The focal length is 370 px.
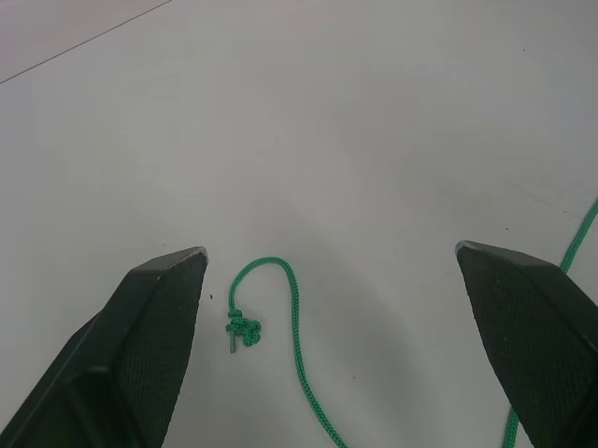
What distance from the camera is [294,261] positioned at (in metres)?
0.171

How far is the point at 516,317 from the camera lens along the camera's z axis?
7.4cm

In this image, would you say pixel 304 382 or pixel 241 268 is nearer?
pixel 304 382

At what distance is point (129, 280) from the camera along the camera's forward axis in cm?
7.2

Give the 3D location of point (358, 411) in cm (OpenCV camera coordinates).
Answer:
(2.2, 7.2, 13.9)

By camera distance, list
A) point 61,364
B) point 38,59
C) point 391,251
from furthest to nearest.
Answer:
point 38,59 > point 391,251 > point 61,364

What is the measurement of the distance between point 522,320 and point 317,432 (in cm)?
9.6

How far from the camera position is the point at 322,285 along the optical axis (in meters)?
0.165

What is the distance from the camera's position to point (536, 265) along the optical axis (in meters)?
0.076

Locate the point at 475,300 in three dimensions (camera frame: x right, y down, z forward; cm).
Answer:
(4.4, 1.9, 9.1)

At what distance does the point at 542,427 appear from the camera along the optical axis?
6.6 centimetres

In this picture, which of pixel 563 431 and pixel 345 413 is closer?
pixel 563 431

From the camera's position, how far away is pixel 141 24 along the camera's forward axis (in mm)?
272

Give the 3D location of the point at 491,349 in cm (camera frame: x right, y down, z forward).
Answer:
(4.4, 2.9, 8.3)

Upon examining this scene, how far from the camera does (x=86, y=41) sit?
0.269 metres

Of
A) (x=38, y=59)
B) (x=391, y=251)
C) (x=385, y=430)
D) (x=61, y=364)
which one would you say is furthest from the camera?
(x=38, y=59)

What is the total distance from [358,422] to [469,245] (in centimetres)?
8.4

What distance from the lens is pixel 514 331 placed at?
7.4cm

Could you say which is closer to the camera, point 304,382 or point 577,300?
point 577,300

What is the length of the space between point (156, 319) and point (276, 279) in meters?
0.101

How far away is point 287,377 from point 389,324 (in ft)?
0.154

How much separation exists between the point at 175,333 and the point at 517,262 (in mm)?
73

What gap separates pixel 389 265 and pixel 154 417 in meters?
0.121
